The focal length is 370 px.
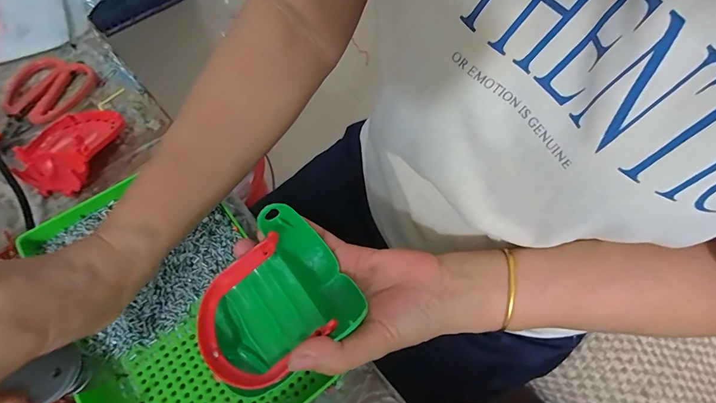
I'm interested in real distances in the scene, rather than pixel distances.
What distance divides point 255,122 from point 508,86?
7.18 inches

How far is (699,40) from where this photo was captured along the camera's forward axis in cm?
12.9

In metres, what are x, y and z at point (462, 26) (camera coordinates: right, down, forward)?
(0.051, -0.086, 0.180)

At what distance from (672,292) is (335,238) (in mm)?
234

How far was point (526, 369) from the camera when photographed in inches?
15.84

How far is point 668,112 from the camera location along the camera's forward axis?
0.467 ft

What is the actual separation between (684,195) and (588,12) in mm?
91

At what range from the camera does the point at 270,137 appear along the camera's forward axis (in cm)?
29.8

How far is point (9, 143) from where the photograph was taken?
0.399 m

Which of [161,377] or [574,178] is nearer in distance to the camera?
[574,178]

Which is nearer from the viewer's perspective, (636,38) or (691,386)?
(636,38)

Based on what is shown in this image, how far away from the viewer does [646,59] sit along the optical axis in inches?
5.45

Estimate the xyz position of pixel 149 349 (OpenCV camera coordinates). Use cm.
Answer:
(-15.8, 11.3, 28.8)

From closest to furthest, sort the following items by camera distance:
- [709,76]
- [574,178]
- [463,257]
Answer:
1. [709,76]
2. [574,178]
3. [463,257]

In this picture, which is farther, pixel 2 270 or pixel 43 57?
pixel 43 57

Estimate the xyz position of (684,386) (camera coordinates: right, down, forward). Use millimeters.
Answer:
(376, 213, 404)

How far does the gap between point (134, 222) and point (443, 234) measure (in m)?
0.226

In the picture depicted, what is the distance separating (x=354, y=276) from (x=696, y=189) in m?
0.196

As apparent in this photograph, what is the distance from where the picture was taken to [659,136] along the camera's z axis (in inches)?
5.81

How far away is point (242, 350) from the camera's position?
9.60 inches

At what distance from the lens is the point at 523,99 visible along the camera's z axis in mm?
185

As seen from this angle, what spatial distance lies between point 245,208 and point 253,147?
0.315ft

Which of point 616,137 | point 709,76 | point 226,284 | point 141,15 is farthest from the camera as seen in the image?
point 141,15
